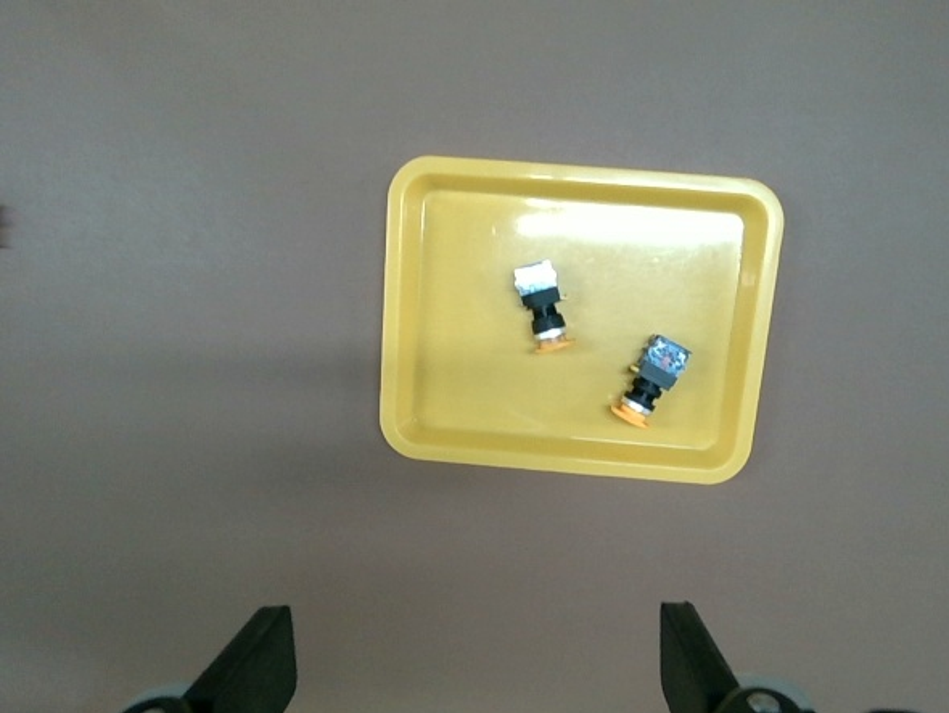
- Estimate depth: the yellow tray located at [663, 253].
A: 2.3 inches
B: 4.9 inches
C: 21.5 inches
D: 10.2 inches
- C
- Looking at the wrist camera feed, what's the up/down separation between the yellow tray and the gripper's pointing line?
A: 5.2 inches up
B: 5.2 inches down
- A
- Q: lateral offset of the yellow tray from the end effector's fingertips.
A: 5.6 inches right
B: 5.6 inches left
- A
